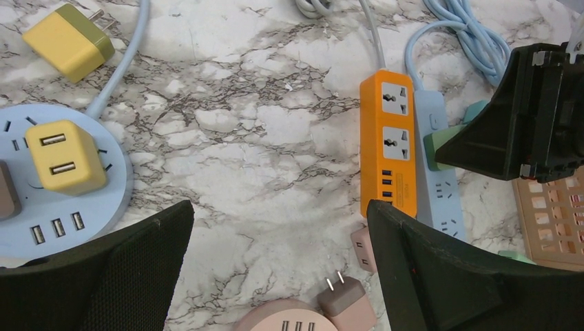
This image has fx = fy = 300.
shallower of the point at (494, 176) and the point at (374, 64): point at (494, 176)
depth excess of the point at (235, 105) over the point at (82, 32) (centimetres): 6.1
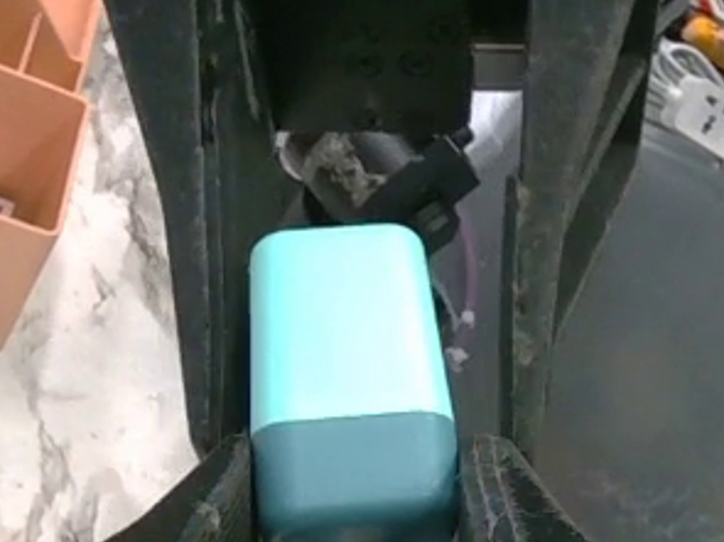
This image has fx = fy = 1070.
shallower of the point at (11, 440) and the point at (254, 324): point at (254, 324)
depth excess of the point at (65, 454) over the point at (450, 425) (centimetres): 33.2
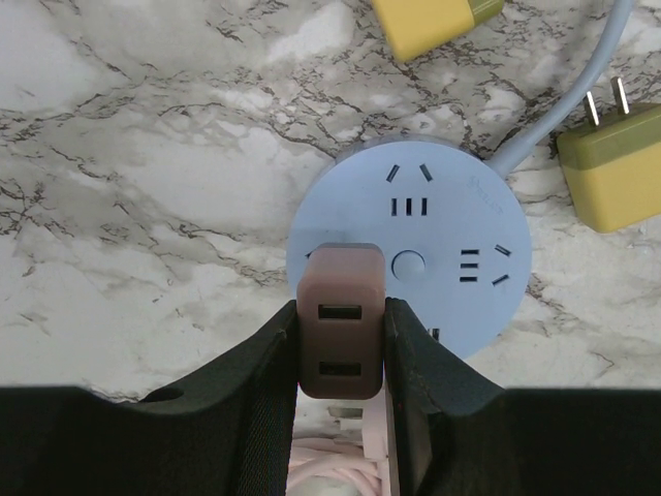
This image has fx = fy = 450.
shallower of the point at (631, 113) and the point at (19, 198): point at (631, 113)
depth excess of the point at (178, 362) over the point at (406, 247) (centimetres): 6.3
